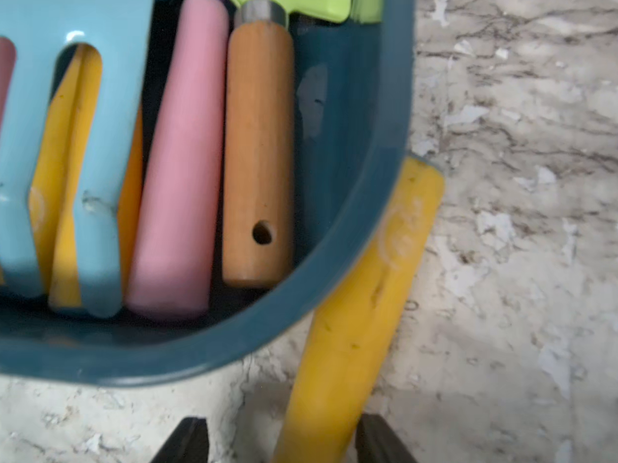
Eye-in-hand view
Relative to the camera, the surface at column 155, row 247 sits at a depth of 9.3 centimetres.
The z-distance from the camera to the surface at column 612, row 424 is 10.2 centimetres.
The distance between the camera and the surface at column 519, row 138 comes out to 12.8 centimetres.
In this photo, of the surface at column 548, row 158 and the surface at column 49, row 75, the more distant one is the surface at column 548, row 158.
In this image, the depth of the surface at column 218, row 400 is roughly 10.8 centimetres.
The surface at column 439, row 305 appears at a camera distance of 11.3 centimetres.
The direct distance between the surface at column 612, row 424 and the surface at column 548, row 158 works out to 7.8 centimetres.
